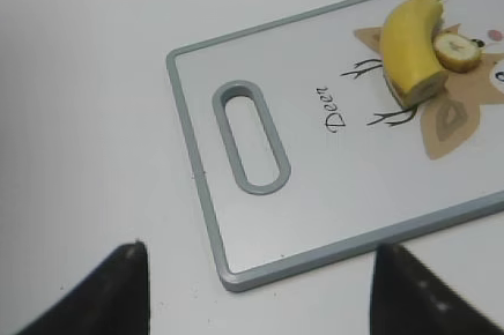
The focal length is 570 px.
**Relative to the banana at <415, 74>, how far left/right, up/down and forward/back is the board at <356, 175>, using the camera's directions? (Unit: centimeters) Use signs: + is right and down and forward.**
(-4.2, 6.7, -1.1)

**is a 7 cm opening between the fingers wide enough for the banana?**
yes

